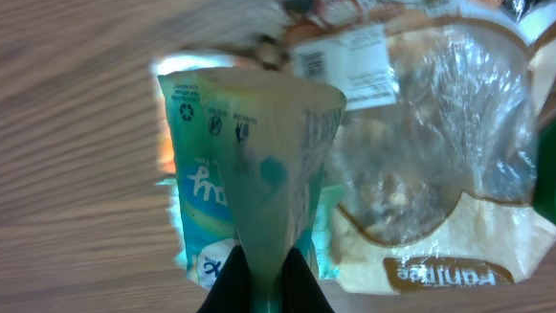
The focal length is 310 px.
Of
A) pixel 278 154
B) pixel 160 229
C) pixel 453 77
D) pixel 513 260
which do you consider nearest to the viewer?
pixel 278 154

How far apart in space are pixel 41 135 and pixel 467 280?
0.303 m

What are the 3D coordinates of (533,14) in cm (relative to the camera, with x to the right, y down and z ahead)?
(11.4, -6.3, 13.6)

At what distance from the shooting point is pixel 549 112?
0.643 ft

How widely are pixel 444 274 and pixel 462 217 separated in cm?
4.3

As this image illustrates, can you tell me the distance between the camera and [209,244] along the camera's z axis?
0.096m

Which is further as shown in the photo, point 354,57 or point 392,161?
point 392,161

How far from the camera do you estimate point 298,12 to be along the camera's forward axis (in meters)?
0.177

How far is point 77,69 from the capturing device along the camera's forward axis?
20.4 centimetres

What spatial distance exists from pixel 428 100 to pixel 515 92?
3.5 cm

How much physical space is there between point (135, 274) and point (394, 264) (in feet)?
0.707

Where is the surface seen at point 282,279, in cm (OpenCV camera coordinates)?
(0.1, 2.9, 7.3)

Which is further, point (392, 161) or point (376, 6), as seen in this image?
point (392, 161)

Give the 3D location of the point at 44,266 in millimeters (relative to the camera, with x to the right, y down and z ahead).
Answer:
(-209, 98, 276)

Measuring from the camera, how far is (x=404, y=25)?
0.146m

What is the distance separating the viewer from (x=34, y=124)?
0.221m

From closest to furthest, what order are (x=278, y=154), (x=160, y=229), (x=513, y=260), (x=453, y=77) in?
(x=278, y=154) < (x=453, y=77) < (x=513, y=260) < (x=160, y=229)

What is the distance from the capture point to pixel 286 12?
0.183 meters

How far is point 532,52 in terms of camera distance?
138mm

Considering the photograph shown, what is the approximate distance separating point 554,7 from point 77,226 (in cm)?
33.5

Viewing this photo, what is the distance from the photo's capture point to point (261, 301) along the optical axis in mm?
68

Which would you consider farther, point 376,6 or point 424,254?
point 424,254

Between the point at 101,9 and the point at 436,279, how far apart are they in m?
0.267
